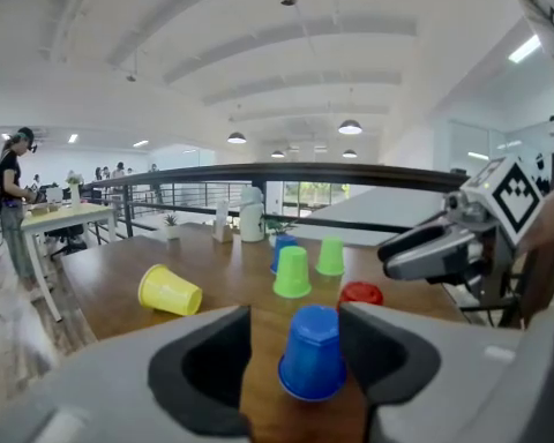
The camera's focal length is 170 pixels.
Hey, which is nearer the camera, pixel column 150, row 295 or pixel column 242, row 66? I'd say pixel column 150, row 295.
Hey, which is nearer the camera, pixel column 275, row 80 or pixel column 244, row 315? I'd say pixel column 244, row 315.
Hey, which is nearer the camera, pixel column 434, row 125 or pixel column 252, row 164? I'd say pixel column 252, row 164.
